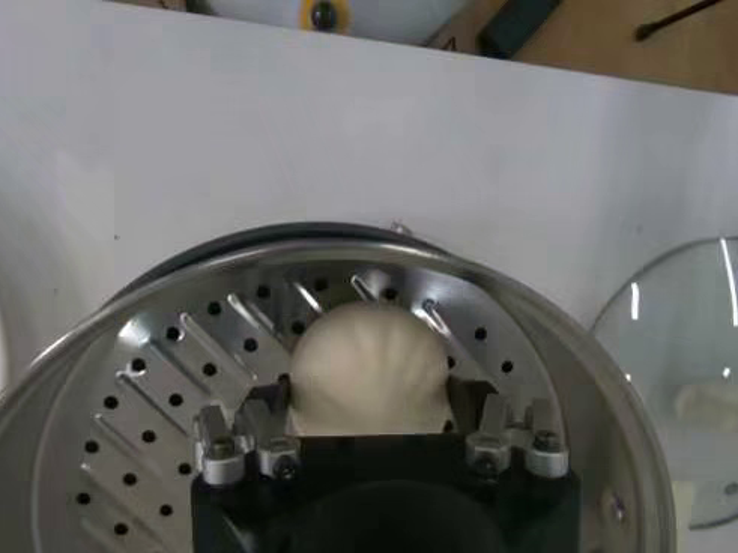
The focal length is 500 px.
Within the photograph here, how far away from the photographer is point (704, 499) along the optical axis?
0.485 metres

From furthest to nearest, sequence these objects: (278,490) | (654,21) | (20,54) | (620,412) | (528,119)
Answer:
(654,21) → (528,119) → (20,54) → (620,412) → (278,490)

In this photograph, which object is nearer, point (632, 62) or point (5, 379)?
point (5, 379)

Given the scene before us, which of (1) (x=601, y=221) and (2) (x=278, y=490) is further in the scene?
(1) (x=601, y=221)

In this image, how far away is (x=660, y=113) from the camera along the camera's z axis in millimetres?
421

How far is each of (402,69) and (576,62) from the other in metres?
0.841

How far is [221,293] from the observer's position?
233 millimetres

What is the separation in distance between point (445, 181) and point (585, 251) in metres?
0.142

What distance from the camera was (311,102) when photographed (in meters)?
0.371

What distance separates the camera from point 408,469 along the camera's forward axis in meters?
0.152

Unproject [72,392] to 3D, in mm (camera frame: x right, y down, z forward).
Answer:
(-137, 54, 224)

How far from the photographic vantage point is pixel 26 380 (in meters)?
0.172

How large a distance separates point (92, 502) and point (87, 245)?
19.3cm

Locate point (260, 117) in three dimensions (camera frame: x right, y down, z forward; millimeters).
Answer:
(-80, -117, 366)

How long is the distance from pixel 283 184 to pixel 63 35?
178 mm

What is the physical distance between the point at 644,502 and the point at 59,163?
0.407m

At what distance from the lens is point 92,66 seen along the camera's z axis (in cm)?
34.1

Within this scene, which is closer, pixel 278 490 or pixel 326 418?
pixel 278 490

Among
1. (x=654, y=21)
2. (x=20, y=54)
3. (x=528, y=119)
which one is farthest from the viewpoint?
(x=654, y=21)

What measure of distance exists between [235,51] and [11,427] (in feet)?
0.924

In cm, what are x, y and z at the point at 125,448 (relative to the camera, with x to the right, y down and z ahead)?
(-12.1, 8.6, 24.1)

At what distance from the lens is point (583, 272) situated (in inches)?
17.15

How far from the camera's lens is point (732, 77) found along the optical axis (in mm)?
1120
